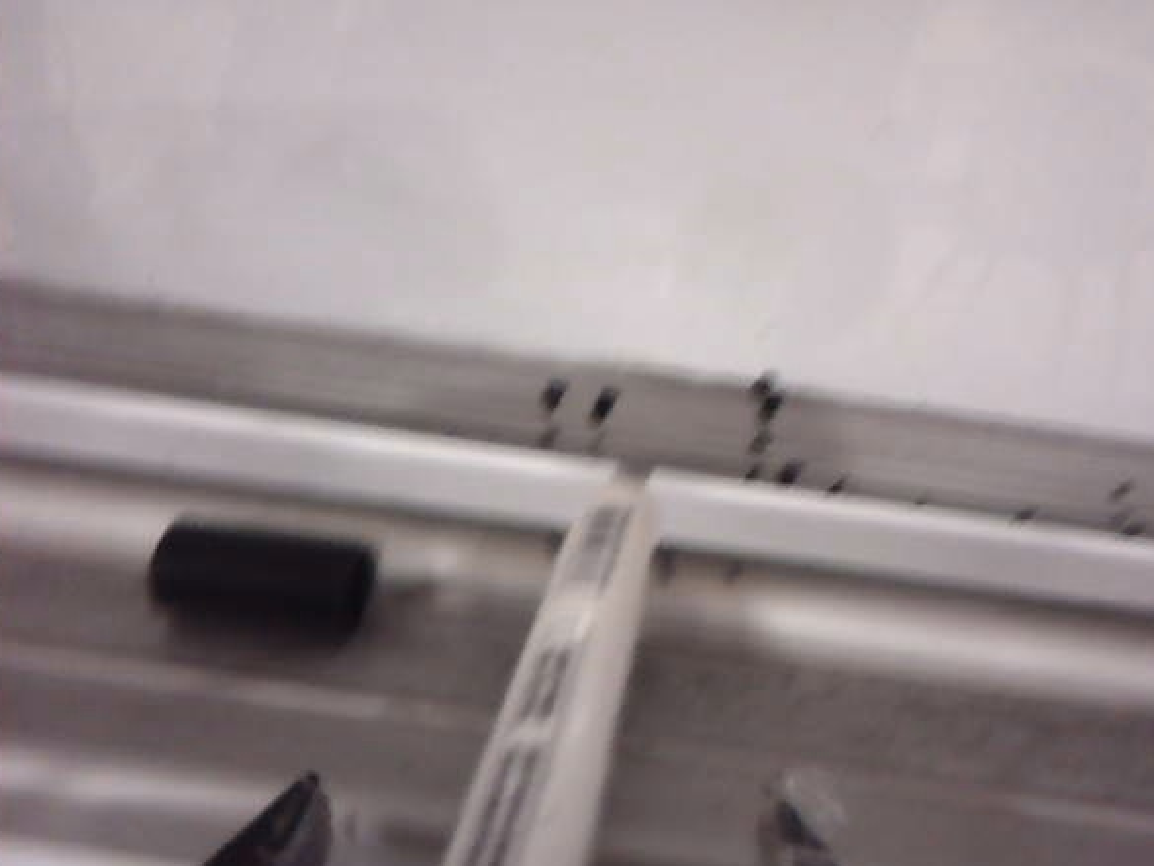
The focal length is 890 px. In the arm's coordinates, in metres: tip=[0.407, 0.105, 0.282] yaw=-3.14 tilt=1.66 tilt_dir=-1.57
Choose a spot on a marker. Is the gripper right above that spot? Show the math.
Marker: at (557, 727)
Going straight down, the gripper lands at: (541, 814)
Gap right in the picture ≈ 0.001 m
Gap up in the picture ≈ 0.013 m
Picture right, in the arm's axes = (cos(yaw), sin(yaw)) = (cos(-3.14), sin(-3.14)) = (-1.000, -0.002)
Picture up, in the arm's axes = (-sin(yaw), cos(yaw)) = (0.002, -1.000)
Move = gap right · picture right + gap up · picture up = 0.001 · (-1.000, -0.002) + 0.013 · (0.002, -1.000) = (-0.001, -0.013) m
New position = tip + move = (0.407, 0.105) + (-0.001, -0.013) = (0.406, 0.092) m
Length of the move = √((-0.001)² + (-0.013)²) = 0.013 m
Lined up (within 0.02 m)? 0.013 < 0.02, so yes
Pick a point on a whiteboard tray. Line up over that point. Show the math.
Whiteboard tray: at (1006, 649)
Going straight down, the gripper lands at: (541, 814)
Gap right in the picture ≈ 0.075 m
Gap up in the picture ≈ 0.059 m
Picture right, in the arm's axes = (cos(yaw), sin(yaw)) = (cos(-3.14), sin(-3.14)) = (-1.000, -0.002)
Picture up, in the arm's axes = (-sin(yaw), cos(yaw)) = (0.002, -1.000)
Move = gap right · picture right + gap up · picture up = 0.075 · (-1.000, -0.002) + 0.059 · (0.002, -1.000) = (-0.075, -0.059) m
New position = tip + move = (0.407, 0.105) + (-0.075, -0.059) = (0.332, 0.046) m
Length of the move = √((-0.075)² + (-0.059)²) = 0.095 m
Lined up before moving (within 0.02 m)? 0.095 ≥ 0.02, so no
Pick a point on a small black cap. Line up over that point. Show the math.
Small black cap: at (263, 573)
Going straight down, the gripper lands at: (541, 814)
Gap right in the picture ≈ -0.050 m
Gap up in the picture ≈ 0.052 m
Picture right, in the arm's axes = (cos(yaw), sin(yaw)) = (cos(-3.14), sin(-3.14)) = (-1.000, -0.002)
Picture up, in the arm's axes = (-sin(yaw), cos(yaw)) = (0.002, -1.000)
Move = gap right · picture right + gap up · picture up = -0.050 · (-1.000, -0.002) + 0.052 · (0.002, -1.000) = (0.050, -0.052) m
New position = tip + move = (0.407, 0.105) + (0.050, -0.052) = (0.457, 0.053) m
Length of the move = √(0.050² + (-0.052)²) = 0.072 m
Lined up before moving (within 0.02 m)? 0.072 ≥ 0.02, so no
